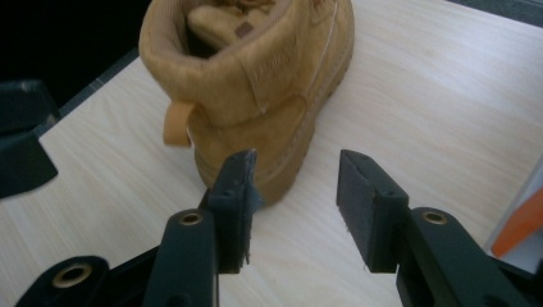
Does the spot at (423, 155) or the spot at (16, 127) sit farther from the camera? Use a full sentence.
Of the spot at (423, 155) and the spot at (16, 127), the more remote from the camera is the spot at (423, 155).
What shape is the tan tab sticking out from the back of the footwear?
A small rounded loop
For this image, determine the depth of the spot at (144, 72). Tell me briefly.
Measured from the camera, the spot at (144, 72) is 35.0cm away.
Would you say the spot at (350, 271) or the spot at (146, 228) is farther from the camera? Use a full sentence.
Of the spot at (350, 271) and the spot at (146, 228), the one sitting further away is the spot at (146, 228).
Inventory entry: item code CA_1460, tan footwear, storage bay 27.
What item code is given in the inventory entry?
The item code is CA_1460.
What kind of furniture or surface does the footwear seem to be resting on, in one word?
Table
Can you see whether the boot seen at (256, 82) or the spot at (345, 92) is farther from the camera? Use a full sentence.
As for the boot seen at (256, 82) and the spot at (345, 92), the farther away is the spot at (345, 92).
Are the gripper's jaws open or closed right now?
The gripper is open, with a clear gap between its jaws.
